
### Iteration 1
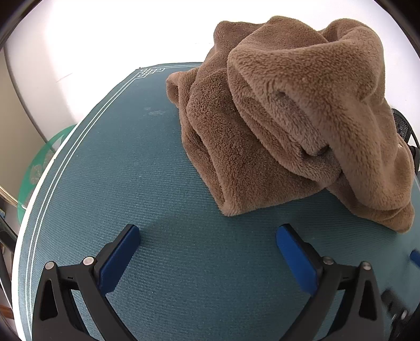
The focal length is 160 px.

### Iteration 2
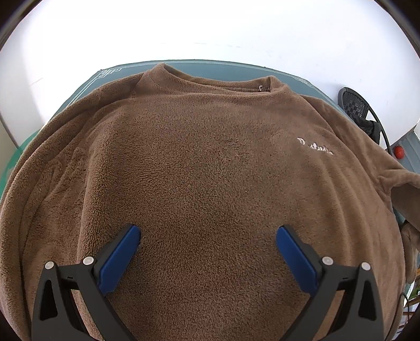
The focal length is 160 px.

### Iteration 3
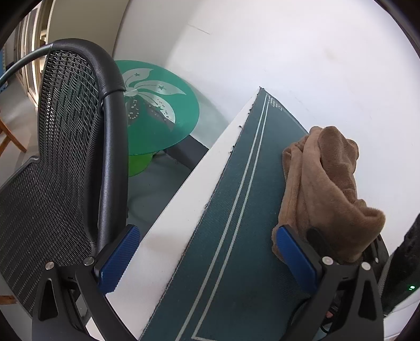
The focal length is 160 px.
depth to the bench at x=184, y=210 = 14.2 cm
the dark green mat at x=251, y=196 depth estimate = 19.1 cm
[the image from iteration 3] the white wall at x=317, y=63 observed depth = 36.0 cm
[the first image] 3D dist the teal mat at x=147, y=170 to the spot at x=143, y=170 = 0.4 cm
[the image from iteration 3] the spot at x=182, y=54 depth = 51.2 cm
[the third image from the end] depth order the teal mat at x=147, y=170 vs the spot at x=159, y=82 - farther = the spot at x=159, y=82
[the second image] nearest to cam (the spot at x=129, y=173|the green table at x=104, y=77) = the spot at x=129, y=173
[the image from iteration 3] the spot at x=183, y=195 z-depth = 14.9 cm
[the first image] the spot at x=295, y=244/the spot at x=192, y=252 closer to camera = the spot at x=295, y=244
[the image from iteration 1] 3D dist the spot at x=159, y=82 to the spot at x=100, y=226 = 27.3 cm
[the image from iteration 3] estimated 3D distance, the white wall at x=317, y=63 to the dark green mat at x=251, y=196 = 51.9 cm
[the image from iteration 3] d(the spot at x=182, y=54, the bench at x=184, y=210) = 61.8 cm
